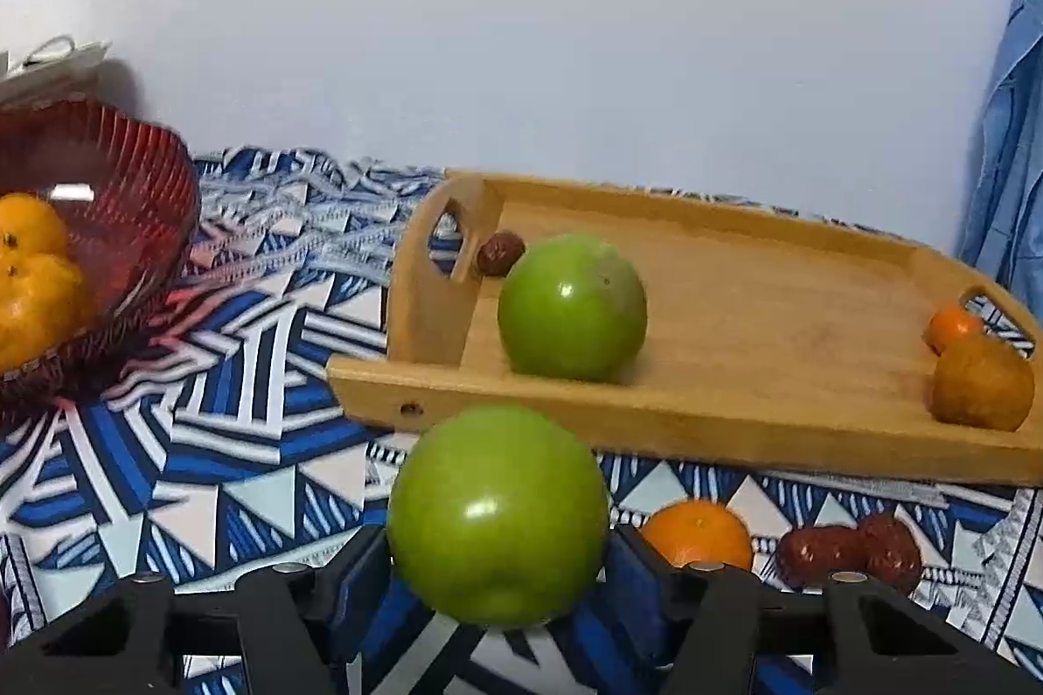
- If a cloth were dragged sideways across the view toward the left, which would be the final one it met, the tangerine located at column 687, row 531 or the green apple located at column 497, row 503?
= the green apple
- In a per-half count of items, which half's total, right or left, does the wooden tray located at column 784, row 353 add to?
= right
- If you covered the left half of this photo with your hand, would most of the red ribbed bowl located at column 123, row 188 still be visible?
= no
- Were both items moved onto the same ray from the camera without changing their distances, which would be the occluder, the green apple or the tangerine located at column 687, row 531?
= the green apple
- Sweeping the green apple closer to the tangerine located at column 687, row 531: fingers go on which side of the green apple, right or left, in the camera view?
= left
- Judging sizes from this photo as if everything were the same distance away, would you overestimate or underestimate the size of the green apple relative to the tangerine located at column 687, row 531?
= overestimate
